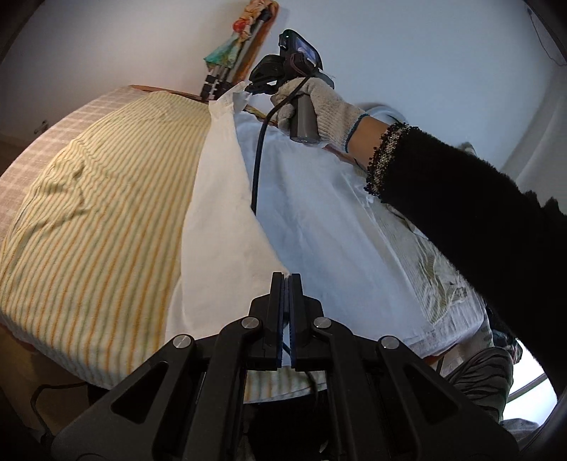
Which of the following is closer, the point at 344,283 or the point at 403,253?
the point at 344,283

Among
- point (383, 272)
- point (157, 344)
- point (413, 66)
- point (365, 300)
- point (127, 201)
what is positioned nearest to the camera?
point (157, 344)

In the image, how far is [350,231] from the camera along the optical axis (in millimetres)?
338

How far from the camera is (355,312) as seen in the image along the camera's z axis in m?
0.23

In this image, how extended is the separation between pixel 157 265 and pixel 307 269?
0.16 metres

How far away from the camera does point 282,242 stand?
0.814 ft

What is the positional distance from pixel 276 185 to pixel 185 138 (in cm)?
17.5

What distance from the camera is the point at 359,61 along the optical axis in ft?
1.60

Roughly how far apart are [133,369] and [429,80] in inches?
37.78

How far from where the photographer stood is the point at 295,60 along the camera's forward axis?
240mm

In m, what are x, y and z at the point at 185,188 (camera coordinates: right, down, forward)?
(-0.119, -0.044, 0.244)

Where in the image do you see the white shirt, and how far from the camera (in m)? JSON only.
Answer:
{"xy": [319, 227], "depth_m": 0.304}

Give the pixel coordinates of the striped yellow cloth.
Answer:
[95,220]

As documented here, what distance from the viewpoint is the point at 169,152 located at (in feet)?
0.90

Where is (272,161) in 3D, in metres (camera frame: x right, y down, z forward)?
(-0.019, -0.110, 0.374)

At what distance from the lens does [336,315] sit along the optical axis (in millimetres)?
211

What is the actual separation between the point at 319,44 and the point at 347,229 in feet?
1.72

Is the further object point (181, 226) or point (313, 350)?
point (181, 226)

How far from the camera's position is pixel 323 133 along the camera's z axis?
0.26 m
